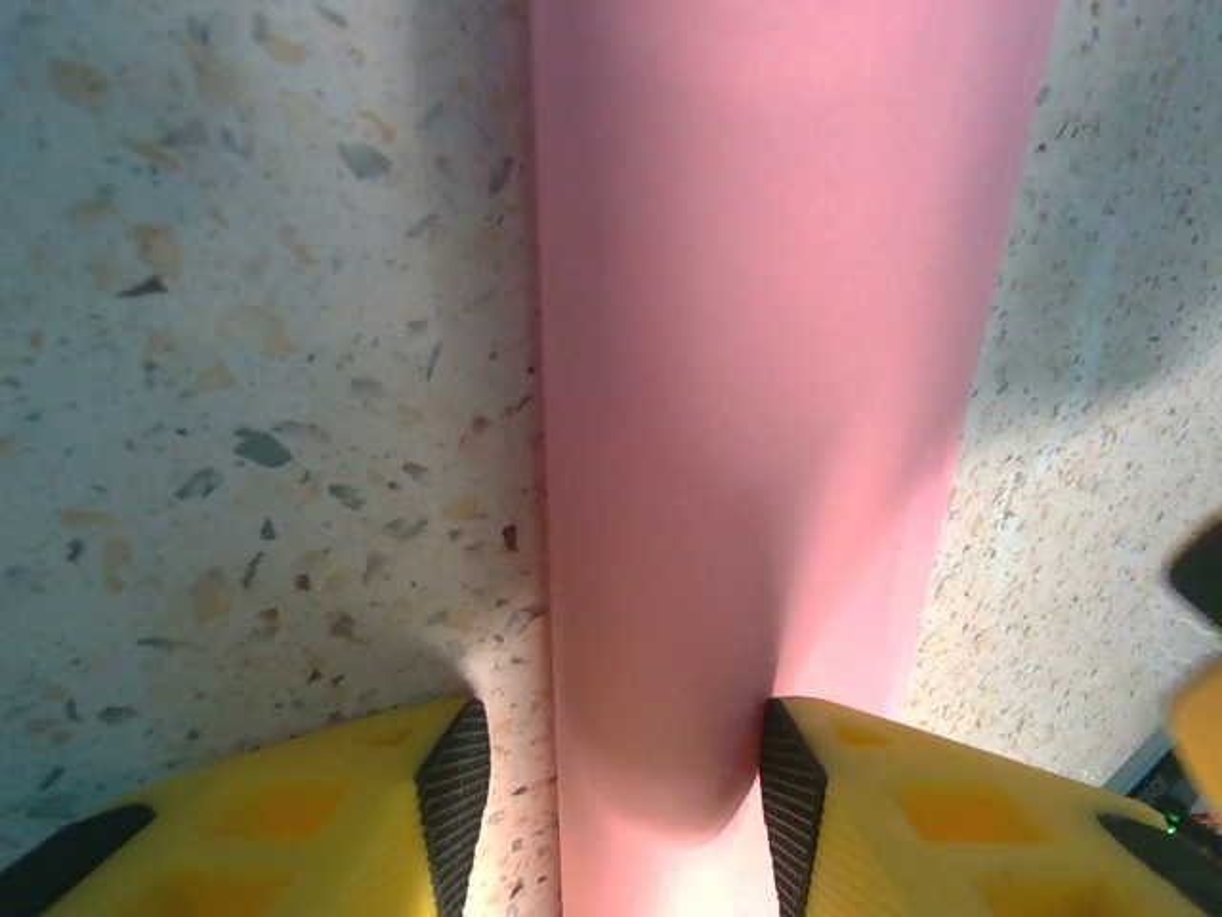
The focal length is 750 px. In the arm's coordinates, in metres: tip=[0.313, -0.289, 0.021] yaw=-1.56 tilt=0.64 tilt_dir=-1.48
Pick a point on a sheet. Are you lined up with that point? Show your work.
Sheet: pixel (764, 383)
Going straight down, the gripper lands at: (583, 693)
Error right in the image ≈ 0.027 m
Error up in the image ≈ 0.039 m
Image right, in the arm's axes = (cos(yaw), sin(yaw)) = (cos(-1.56), sin(-1.56)) = (0.011, -1.000)
Image up, in the arm's axes = (-sin(yaw), cos(yaw)) = (1.000, 0.011)
Move = error right × image right + error up × image up = 0.027 × (0.011, -1.000) + 0.039 × (1.000, 0.011) = (0.039, -0.027) m
Goal = tip + move = (0.313, -0.289) + (0.039, -0.027) = (0.352, -0.316) m
Length of the move = √(0.039² + (-0.027)²) = 0.047 m
Lined up (within 0.02 m)? 0.047 ≥ 0.02, so no
